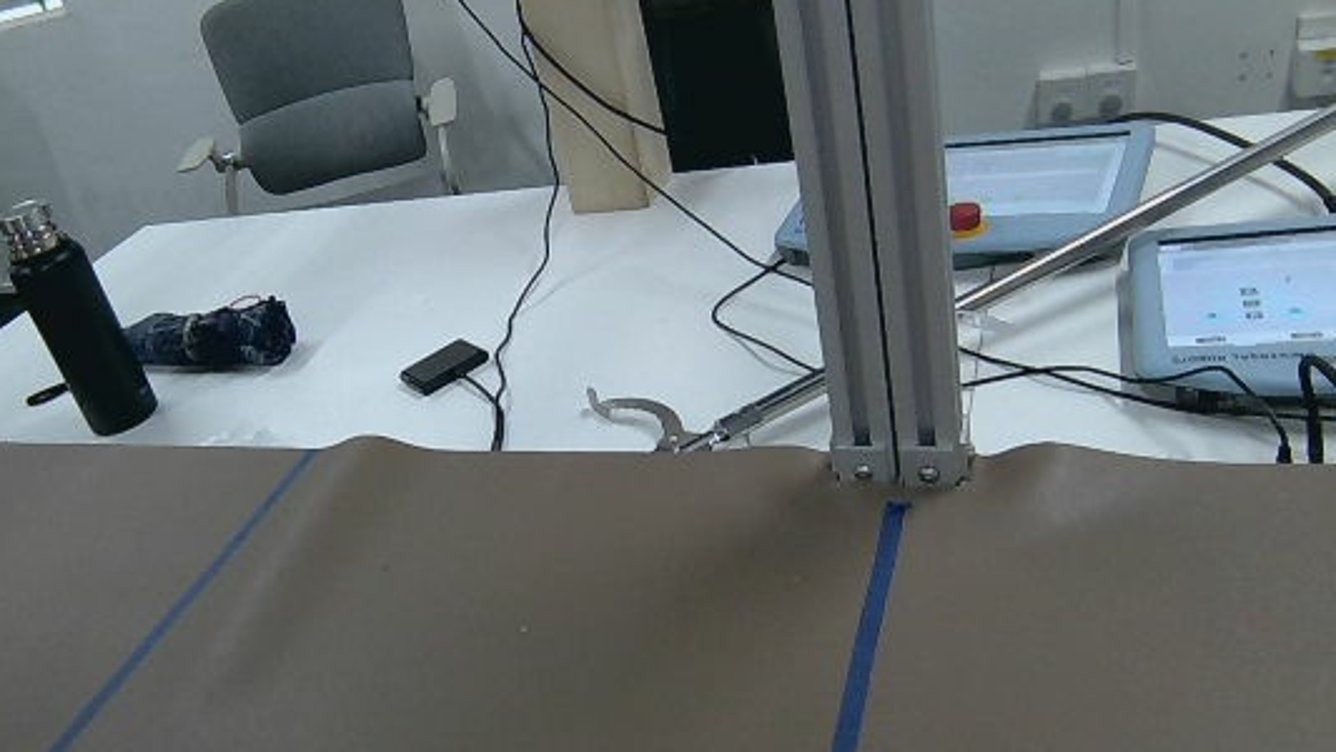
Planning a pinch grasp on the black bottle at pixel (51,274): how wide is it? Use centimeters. 6.7
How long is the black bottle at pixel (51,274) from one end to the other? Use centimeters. 23.1
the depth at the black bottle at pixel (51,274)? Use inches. 42.0
